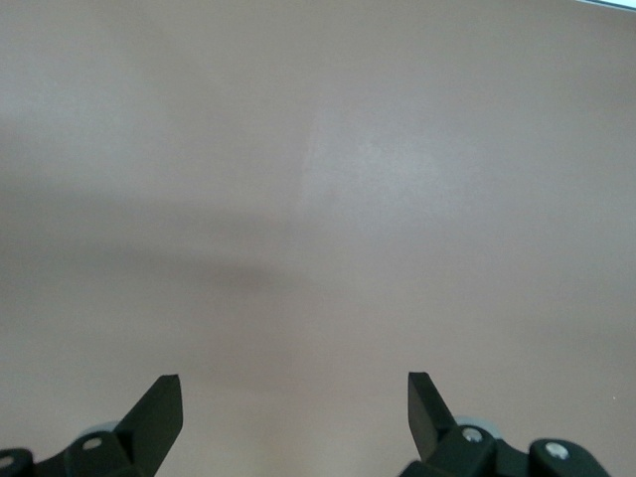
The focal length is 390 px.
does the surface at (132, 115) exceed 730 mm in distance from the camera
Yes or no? No.
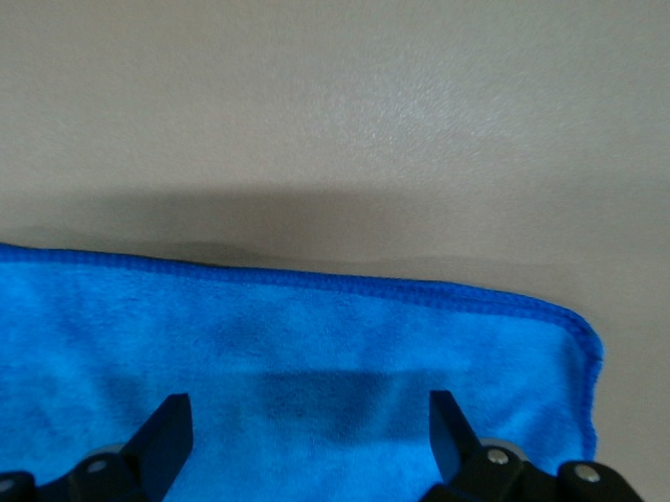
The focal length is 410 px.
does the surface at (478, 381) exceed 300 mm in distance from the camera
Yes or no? No.
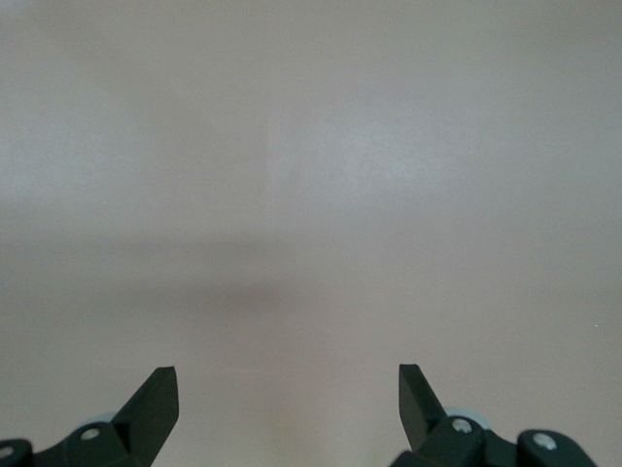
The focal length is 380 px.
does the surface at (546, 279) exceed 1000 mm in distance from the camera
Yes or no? No.
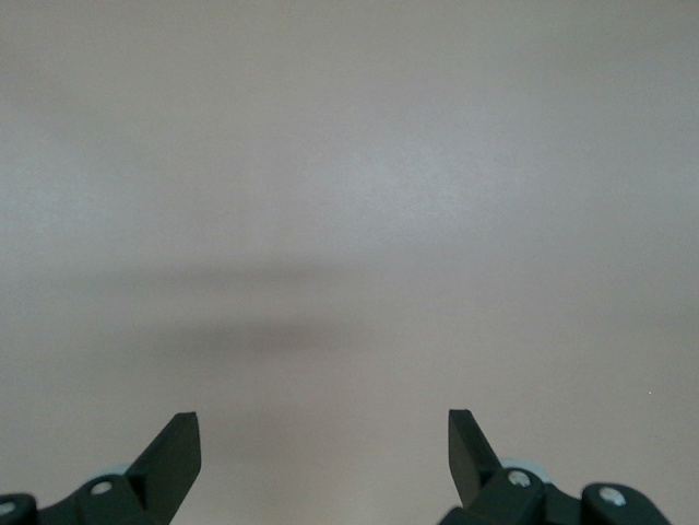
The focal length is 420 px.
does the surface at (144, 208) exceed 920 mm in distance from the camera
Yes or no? No.
